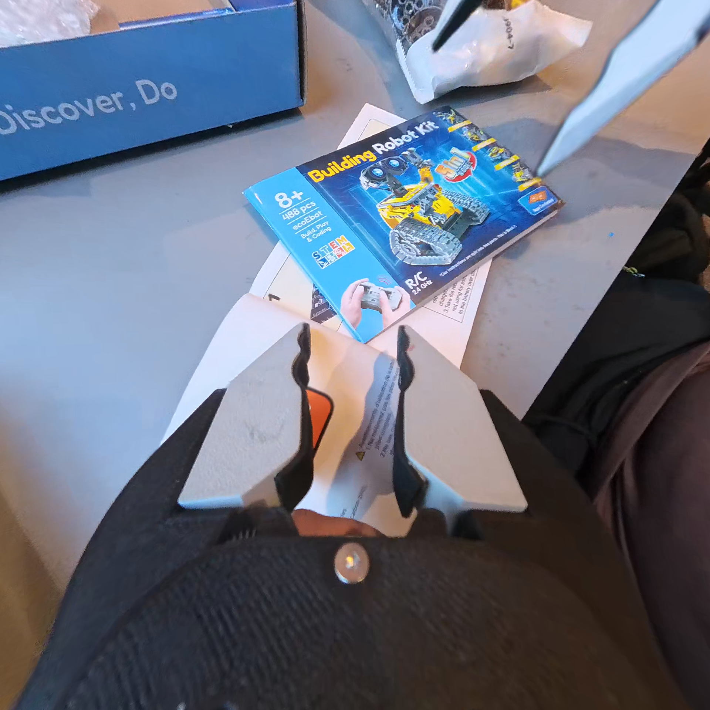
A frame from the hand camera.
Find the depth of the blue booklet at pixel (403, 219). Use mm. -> 194
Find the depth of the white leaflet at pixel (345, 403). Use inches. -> 6.1
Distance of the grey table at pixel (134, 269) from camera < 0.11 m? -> No.
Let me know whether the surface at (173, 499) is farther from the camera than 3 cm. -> Yes.
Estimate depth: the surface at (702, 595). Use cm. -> 18.8
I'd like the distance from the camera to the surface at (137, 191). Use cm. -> 19.1
